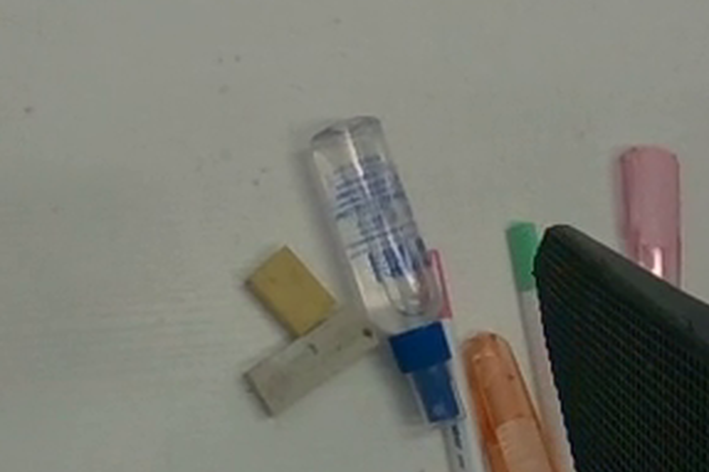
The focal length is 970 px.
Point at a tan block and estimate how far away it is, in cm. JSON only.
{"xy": [290, 287], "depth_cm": 39.6}
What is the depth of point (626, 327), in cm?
11.3
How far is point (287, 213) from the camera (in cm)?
41.9
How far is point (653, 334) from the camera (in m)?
0.10
